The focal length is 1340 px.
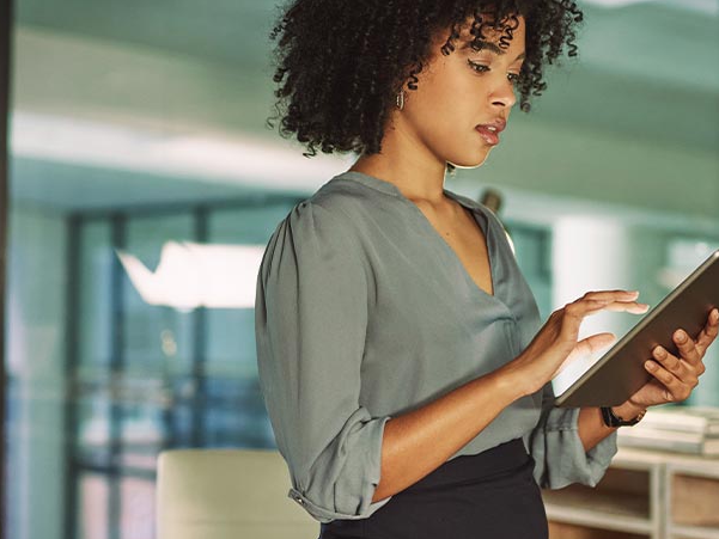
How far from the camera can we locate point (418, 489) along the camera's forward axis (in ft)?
4.52

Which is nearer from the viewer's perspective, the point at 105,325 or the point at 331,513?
the point at 331,513

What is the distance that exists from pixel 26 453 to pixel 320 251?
7.37ft

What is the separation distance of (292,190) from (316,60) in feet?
7.47

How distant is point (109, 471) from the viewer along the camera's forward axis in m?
3.62

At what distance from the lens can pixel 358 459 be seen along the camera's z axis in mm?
1267

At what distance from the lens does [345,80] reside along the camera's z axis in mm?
1554

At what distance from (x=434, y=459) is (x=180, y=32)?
8.51ft

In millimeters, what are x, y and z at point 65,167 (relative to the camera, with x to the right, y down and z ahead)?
(-731, -253, 3355)

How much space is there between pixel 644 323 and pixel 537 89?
52 centimetres

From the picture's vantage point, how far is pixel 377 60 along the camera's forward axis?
1.50 meters

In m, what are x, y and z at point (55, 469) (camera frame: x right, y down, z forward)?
(-0.78, 0.51, 3.46)

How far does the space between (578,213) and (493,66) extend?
246cm

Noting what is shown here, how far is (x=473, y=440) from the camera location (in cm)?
143

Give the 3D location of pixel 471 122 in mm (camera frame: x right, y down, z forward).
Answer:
(124, -163, 1473)

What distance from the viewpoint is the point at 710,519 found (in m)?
2.69

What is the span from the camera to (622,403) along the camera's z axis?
156 centimetres

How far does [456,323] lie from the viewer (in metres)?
1.42

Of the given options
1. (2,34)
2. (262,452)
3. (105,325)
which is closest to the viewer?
(262,452)

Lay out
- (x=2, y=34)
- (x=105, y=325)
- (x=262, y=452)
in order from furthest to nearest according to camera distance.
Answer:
(x=105, y=325)
(x=2, y=34)
(x=262, y=452)

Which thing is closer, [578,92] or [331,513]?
[331,513]

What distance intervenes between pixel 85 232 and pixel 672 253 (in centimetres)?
163

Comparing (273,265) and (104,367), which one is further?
(104,367)
